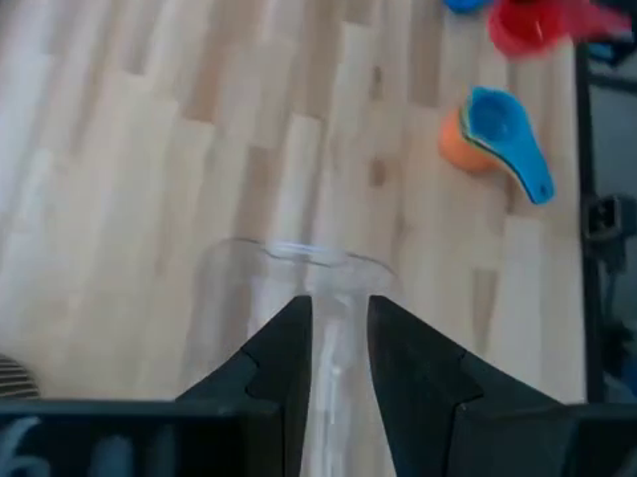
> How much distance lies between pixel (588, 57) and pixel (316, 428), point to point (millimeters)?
Straight line: 600 mm.
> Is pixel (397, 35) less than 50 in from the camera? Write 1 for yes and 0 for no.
1
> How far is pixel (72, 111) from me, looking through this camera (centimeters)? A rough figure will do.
Maybe 47 cm.
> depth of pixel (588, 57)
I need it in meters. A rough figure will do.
Around 0.60 m.
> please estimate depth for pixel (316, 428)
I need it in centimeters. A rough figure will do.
42 cm from the camera.
